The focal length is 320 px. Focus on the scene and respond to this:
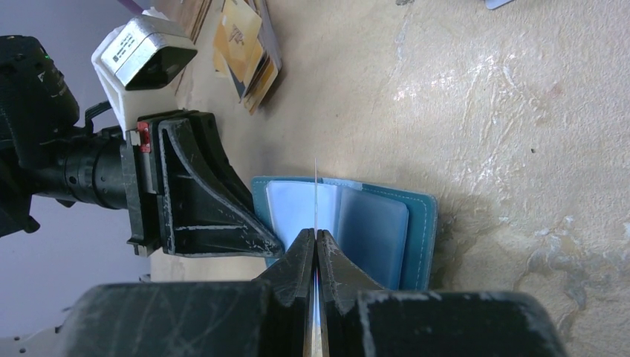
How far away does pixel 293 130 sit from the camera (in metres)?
0.258

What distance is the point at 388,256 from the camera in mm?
134

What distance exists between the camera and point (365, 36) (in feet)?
0.642

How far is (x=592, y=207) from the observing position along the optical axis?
0.110 metres

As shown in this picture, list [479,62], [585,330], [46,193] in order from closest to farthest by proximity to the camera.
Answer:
[585,330] → [479,62] → [46,193]

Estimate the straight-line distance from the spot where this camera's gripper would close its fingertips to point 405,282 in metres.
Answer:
0.042

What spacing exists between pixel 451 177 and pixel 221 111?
11.75 inches

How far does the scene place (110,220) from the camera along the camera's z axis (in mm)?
686

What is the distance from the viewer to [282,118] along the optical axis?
0.887 feet

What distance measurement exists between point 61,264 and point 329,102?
696mm

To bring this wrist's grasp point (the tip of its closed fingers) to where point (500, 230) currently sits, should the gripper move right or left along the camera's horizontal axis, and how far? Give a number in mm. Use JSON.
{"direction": "right", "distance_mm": 77}

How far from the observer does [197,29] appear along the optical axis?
0.437 m

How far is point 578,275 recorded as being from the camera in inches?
4.47

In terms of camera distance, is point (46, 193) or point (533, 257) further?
point (46, 193)

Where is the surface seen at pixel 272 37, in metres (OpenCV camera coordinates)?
(-0.042, -0.124, 0.273)

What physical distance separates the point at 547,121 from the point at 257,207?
0.591ft

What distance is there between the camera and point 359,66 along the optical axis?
0.200 m

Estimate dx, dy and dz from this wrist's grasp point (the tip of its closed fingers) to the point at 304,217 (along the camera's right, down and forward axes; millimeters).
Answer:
(-8, -5, 53)

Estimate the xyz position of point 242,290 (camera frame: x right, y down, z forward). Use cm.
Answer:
(-0.8, 1.1, 3.3)

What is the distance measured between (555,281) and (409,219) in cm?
5.8

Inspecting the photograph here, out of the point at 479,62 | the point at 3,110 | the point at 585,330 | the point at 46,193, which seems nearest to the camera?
the point at 585,330

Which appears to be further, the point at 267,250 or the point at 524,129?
the point at 267,250

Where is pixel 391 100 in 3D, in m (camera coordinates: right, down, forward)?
(0.039, -0.046, 0.180)

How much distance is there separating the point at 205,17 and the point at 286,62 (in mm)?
231

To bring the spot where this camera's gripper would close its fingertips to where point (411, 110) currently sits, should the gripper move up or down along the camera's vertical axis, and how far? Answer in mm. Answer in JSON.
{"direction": "up", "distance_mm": 64}

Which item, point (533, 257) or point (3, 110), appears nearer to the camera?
point (533, 257)
